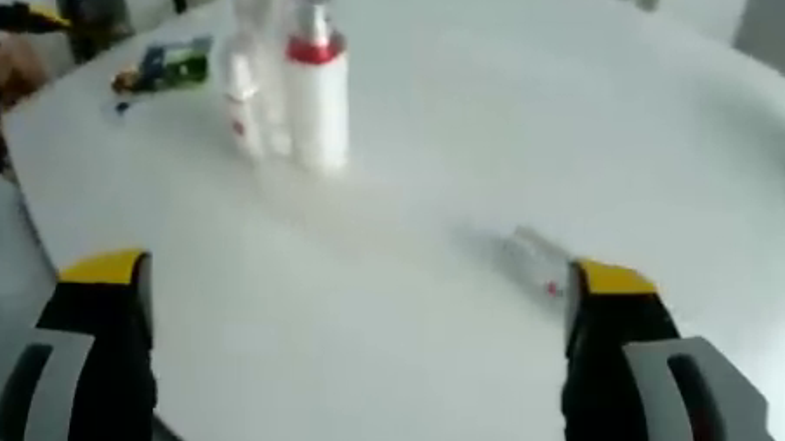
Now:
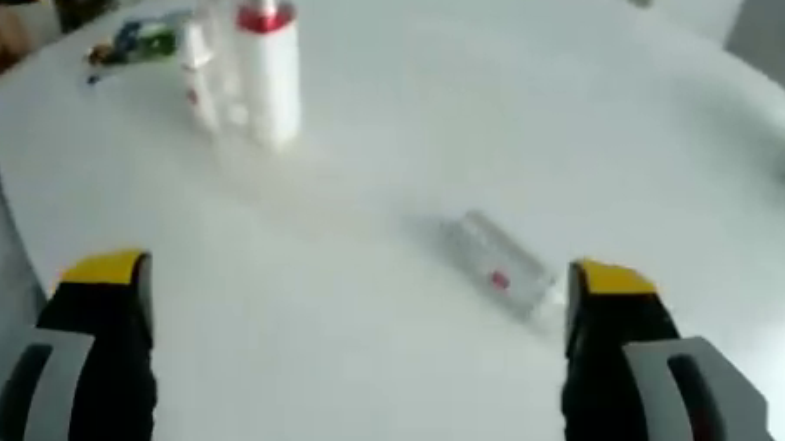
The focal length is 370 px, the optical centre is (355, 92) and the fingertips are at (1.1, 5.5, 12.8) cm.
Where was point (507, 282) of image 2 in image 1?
[559, 290]
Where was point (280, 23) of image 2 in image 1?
[332, 54]
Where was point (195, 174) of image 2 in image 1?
[235, 199]
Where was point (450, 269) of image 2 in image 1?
[503, 282]
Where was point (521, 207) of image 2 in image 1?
[562, 217]
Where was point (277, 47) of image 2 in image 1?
[328, 77]
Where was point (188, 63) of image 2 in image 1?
[233, 94]
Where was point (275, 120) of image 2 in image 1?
[323, 146]
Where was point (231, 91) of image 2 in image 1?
[275, 118]
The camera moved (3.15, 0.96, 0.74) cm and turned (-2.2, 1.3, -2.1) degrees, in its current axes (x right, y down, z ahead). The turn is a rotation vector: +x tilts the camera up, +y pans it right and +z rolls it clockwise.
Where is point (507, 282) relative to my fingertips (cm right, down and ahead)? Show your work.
Match in image 1: (559, 290)
Lens distortion: too large to triangulate
Depth by eye ~ 20.7 cm
Right of the camera ~ 10.1 cm
Down from the camera ~ 12.6 cm
Offset = (right, down, depth) - fingertips = (10.1, 12.6, 20.7) - (1.1, 5.5, 12.8) = (9.0, 7.1, 7.9) cm
Would closing now pinch that exact spot? no
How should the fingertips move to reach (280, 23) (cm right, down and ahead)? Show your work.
Match in image 1: (332, 54)
Lens distortion: small
Without the rotation = (332, 54) rotated by (2.2, -1.3, 2.1) degrees = (325, 39)
Parallax in x = 325 - 280 = 45 px
Pixels from centre = 325 - 355 = -30 px
Depth = (focal length * move right - pixels from centre * move ahead) / parallax = (370 * 3.15 - (-30) * 0.74) / 45 = (1165.5 - (-22.2)) / 45 = 1187.7 / 45 = 26.4 cm
Right of the camera ~ -5.5 cm
Down from the camera ~ -5.1 cm
Offset = (right, down, depth) - fingertips = (-5.5, -5.1, 26.4) - (1.1, 5.5, 12.8) = (-6.6, -10.6, 13.6) cm
Would closing now pinch that exact spot? no
